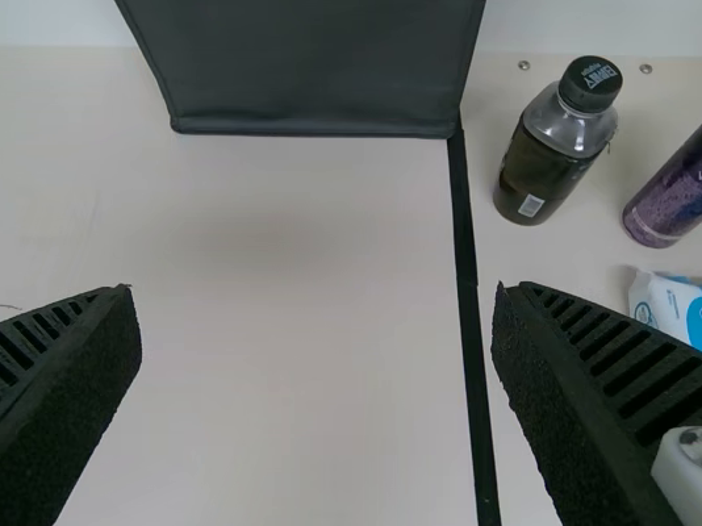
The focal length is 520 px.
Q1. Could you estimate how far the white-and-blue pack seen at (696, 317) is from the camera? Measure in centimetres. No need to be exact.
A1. Around 42 centimetres.

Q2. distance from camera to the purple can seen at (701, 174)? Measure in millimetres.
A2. Around 403 millimetres.

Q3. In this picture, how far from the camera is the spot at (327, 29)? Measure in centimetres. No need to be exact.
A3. Around 44 centimetres.

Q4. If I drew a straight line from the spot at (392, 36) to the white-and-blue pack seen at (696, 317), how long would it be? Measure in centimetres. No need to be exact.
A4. Around 35 centimetres.

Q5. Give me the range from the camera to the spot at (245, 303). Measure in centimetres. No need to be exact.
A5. Around 47 centimetres.

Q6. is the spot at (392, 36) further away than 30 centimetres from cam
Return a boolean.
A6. True

